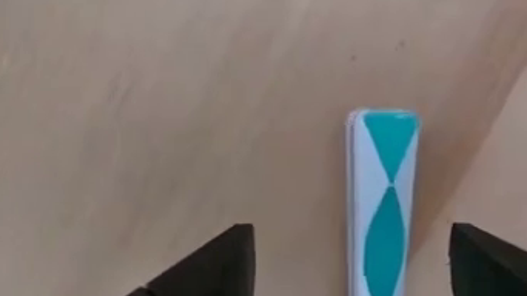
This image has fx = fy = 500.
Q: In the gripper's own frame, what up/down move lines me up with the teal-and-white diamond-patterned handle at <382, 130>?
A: up by 2.5 cm
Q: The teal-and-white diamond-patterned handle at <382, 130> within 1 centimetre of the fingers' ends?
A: no
